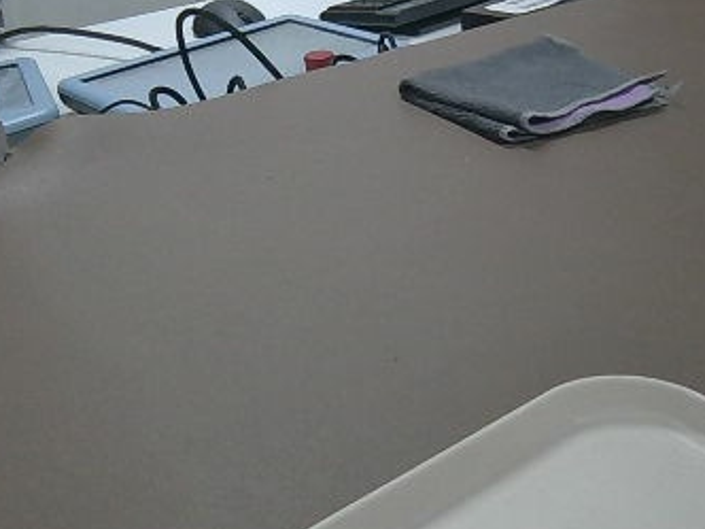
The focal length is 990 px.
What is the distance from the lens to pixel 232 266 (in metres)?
0.441

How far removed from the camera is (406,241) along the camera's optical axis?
452 mm

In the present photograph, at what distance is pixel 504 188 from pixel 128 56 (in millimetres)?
736

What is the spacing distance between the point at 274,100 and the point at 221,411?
336mm

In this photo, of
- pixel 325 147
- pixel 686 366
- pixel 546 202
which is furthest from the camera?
pixel 325 147

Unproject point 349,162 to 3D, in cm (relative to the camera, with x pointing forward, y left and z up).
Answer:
(54.1, 0.2, 5.6)

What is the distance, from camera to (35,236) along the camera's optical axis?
483 mm

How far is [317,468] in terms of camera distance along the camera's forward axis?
0.315m

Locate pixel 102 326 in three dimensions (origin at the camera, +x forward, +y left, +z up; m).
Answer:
(0.404, 0.101, -0.025)

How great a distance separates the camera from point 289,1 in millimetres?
1337

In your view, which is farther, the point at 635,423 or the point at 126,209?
the point at 126,209

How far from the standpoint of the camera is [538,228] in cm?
45.3

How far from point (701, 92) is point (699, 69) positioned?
4.5 cm

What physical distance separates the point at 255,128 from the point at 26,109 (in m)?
0.392

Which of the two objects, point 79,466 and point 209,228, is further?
point 209,228

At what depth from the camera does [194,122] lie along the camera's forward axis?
2.018 feet

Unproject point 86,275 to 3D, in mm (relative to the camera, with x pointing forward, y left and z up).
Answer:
(445, 119, -5)

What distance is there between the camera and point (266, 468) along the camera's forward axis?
0.317 metres

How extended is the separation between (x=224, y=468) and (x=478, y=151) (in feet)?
0.914

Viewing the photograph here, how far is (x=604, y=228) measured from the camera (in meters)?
0.448

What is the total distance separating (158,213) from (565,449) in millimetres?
264

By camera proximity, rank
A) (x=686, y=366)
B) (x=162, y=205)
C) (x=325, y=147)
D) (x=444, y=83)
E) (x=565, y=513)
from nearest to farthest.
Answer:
(x=565, y=513)
(x=686, y=366)
(x=162, y=205)
(x=325, y=147)
(x=444, y=83)

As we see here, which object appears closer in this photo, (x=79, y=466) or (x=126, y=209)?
(x=79, y=466)
